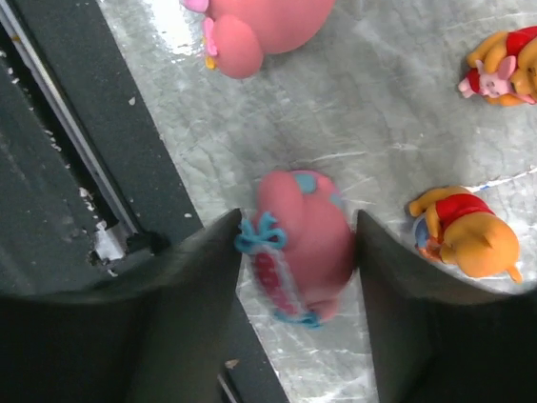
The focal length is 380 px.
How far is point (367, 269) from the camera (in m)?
0.107
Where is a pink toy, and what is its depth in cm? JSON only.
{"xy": [297, 240], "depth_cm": 12.3}
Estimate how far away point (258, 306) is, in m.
0.187
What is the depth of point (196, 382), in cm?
8.8
